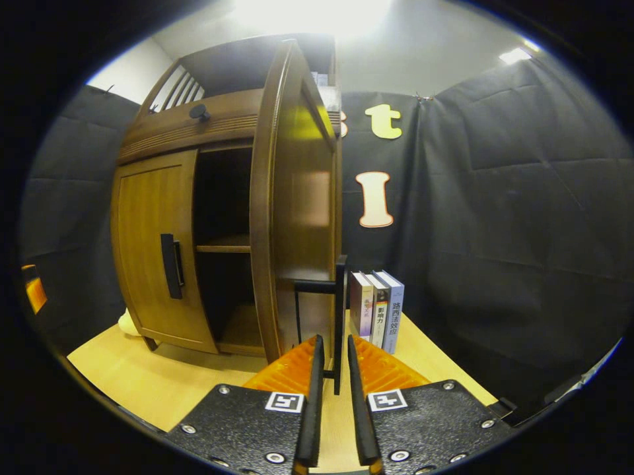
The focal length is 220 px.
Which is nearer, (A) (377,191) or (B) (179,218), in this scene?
(B) (179,218)

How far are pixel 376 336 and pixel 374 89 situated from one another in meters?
1.453

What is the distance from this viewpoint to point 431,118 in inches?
33.38

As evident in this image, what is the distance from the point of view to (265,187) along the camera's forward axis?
0.136m

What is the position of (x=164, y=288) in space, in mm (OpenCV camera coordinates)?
(-347, 126, 375)

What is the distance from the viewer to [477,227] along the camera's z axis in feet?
1.960

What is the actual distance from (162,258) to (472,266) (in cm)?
92.2

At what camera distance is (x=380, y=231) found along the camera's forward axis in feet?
3.485

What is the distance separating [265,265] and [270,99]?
0.143 m

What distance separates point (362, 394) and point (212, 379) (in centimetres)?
55.6

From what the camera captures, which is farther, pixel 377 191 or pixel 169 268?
pixel 377 191

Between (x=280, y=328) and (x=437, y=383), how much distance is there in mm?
119

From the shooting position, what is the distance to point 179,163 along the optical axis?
347 mm

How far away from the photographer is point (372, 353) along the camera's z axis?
0.334 feet

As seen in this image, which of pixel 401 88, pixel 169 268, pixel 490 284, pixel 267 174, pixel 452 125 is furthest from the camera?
pixel 401 88

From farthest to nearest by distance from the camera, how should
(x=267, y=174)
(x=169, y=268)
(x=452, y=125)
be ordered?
(x=452, y=125) → (x=169, y=268) → (x=267, y=174)

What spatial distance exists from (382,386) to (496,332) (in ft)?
2.407

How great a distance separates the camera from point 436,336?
0.715 meters

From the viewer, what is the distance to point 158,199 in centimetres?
35.2

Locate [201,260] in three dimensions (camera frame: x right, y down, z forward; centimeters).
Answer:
(-25.3, 5.4, 40.9)

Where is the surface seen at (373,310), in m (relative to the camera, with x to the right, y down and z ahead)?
(0.154, 0.229, 0.539)

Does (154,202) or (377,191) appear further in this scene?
(377,191)

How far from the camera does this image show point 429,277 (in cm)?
82.6
